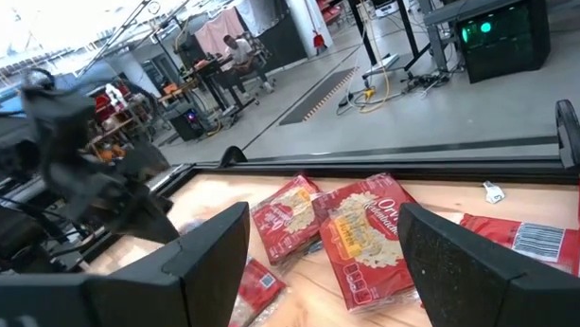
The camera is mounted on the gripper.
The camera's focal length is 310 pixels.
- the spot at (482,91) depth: 2.21m.
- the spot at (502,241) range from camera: 0.23m.
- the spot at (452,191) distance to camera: 0.32m.
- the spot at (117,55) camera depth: 4.34m.
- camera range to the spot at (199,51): 4.28m.
